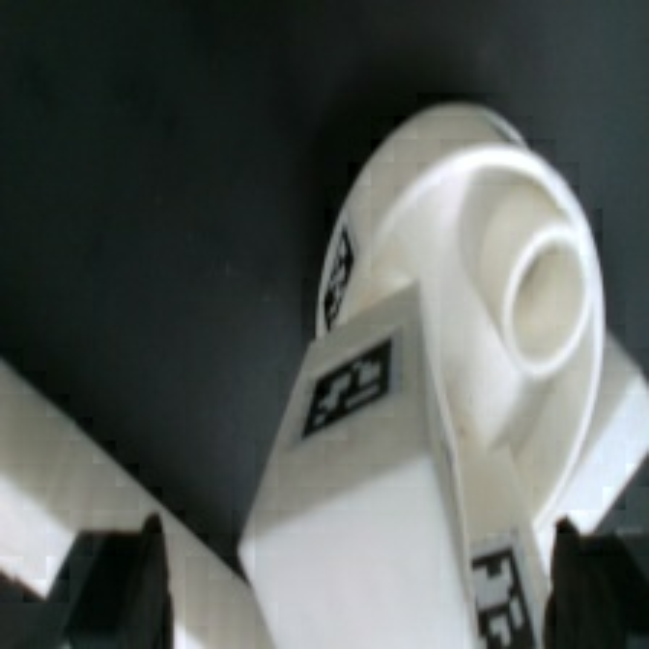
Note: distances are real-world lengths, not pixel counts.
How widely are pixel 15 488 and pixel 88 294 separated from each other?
43mm

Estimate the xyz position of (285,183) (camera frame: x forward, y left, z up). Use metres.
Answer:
(0.167, 0.016, 0.028)

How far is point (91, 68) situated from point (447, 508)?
138mm

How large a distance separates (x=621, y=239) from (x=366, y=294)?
0.118 metres

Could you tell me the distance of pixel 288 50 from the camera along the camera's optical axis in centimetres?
15.5

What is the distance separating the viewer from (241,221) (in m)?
0.168

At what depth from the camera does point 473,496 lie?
0.538 ft

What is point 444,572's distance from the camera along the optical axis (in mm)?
78

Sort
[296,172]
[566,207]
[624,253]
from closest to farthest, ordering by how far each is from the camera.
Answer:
[566,207] → [296,172] → [624,253]

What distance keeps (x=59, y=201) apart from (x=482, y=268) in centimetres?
15.0

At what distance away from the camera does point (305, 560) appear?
79 millimetres

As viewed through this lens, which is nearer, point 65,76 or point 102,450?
point 65,76

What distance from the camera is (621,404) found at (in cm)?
17.2

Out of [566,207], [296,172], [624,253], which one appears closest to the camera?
[566,207]

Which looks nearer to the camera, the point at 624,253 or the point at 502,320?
the point at 502,320

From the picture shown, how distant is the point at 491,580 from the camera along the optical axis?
0.494 ft

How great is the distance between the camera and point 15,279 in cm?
16.4

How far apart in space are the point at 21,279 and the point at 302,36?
11.1cm

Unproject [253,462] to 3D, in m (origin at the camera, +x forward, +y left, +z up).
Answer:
(0.195, 0.032, -0.034)

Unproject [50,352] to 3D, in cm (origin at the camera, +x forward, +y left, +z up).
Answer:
(17.2, 10.4, -0.7)

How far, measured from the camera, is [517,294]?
0.587 ft

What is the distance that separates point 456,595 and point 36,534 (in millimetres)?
144

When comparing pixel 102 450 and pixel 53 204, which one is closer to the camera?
pixel 53 204
